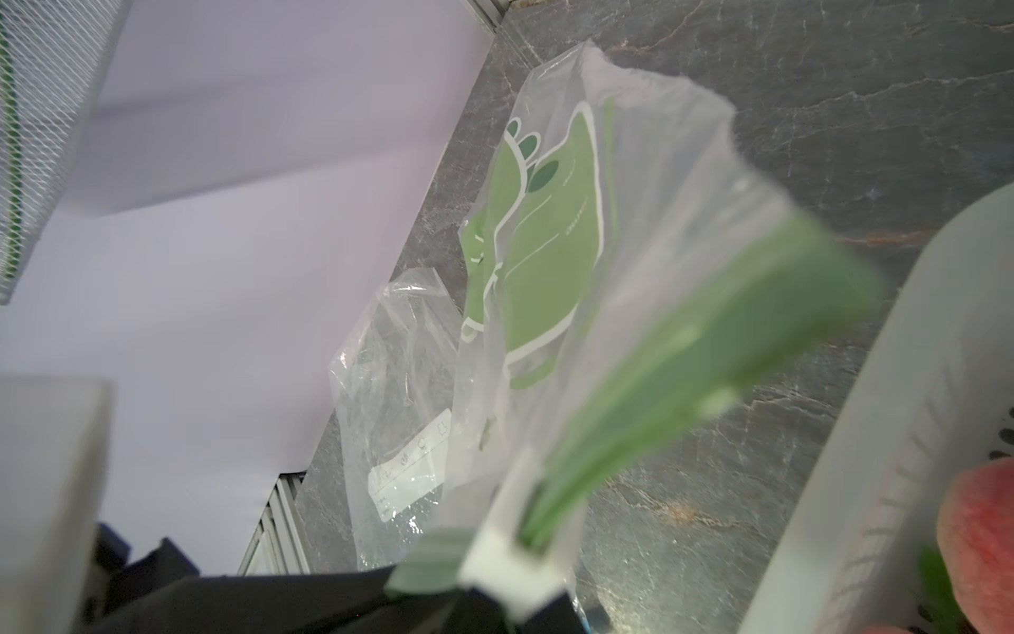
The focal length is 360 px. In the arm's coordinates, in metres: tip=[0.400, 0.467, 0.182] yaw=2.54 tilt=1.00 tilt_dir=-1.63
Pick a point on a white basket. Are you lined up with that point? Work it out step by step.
White basket: at (924, 419)
Where the gripper would land, going straight down: (680, 474)
Gap right in the image ≈ 0.091 m
Gap up in the image ≈ 0.023 m
Image right, in the arm's axes = (cos(yaw), sin(yaw)) = (cos(2.54), sin(2.54)) = (-0.824, 0.566)
Image up, in the arm's axes = (-sin(yaw), cos(yaw)) = (-0.566, -0.824)
Move = gap right * image right + gap up * image up = 0.091 * (-0.824, 0.566) + 0.023 * (-0.566, -0.824) = (-0.088, 0.033) m
New position = tip + move = (0.400, 0.467) + (-0.088, 0.033) = (0.312, 0.500) m
Distance to move = sqrt((-0.088)^2 + 0.033^2) = 0.094 m
Lined up (within 0.02 m)? 0.094 >= 0.02, so no
